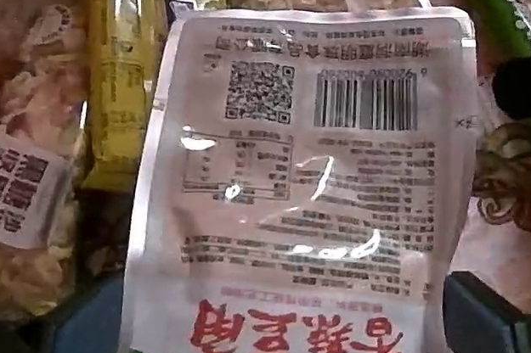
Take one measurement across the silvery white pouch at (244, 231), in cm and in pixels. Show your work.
Real span: about 8.5 cm
Opposite edges: (131, 225), (455, 243)
Span in pixels = sqrt((455 - 131)^2 + (243 - 225)^2) = 324 px
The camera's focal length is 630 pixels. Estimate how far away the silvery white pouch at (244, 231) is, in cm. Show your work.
Depth = focal length * real span / span in pixels = 630 * 8.5 / 324 = 16.5 cm
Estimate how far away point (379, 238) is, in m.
0.158
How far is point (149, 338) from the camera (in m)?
0.144
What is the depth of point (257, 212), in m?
0.163
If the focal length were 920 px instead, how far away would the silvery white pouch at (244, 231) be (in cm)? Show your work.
Depth = focal length * real span / span in pixels = 920 * 8.5 / 324 = 24.1 cm
